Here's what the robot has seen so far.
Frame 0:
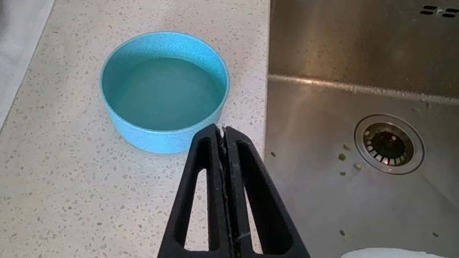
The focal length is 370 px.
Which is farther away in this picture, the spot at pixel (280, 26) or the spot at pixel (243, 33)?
spot at pixel (280, 26)

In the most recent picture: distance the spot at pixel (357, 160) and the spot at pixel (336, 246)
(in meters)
0.136

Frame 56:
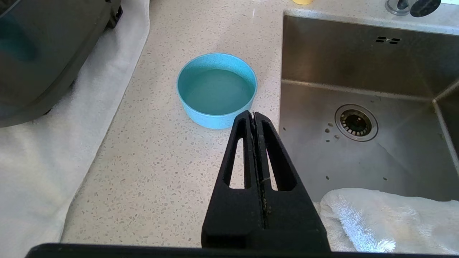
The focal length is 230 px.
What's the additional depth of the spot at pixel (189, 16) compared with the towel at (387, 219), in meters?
0.222

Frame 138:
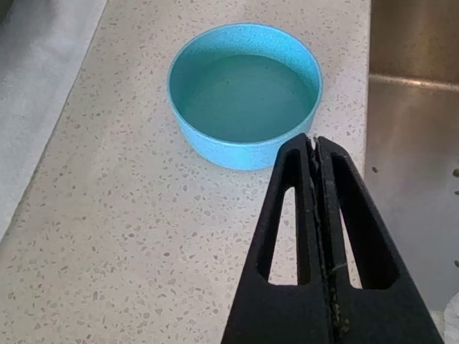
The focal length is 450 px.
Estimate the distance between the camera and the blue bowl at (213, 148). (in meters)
0.325

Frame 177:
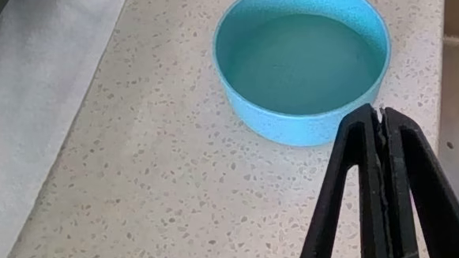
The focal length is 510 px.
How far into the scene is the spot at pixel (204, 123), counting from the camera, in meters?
0.365

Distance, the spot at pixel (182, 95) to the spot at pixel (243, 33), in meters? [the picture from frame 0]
0.124

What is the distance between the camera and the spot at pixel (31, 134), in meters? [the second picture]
0.328

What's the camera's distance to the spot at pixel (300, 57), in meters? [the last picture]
0.367

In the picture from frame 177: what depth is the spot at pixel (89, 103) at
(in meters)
0.387

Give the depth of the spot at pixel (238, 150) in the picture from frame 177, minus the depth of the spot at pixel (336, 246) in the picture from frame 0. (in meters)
-0.125

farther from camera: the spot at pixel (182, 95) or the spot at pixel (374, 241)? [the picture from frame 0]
spot at pixel (374, 241)

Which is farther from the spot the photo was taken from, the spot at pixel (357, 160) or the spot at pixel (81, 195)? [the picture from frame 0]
spot at pixel (357, 160)

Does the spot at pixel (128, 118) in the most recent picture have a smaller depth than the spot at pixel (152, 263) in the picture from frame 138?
No

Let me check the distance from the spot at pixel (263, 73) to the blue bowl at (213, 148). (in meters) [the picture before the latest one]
0.091

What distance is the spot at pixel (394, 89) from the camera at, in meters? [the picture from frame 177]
0.360

